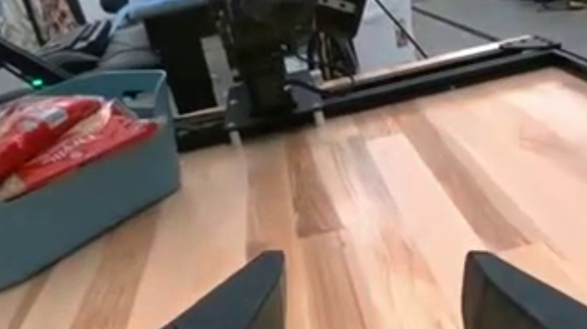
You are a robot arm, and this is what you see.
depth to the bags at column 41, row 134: 55.7 centimeters
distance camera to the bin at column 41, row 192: 53.1 centimeters
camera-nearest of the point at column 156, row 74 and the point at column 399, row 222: the point at column 399, row 222
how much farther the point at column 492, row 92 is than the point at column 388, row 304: 33.5 centimeters
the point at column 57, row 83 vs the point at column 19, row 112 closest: the point at column 19, row 112
